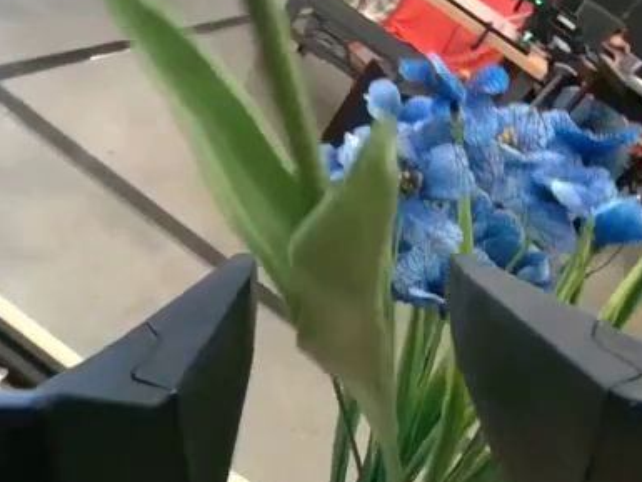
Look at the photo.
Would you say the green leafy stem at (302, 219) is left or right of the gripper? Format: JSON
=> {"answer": "left"}
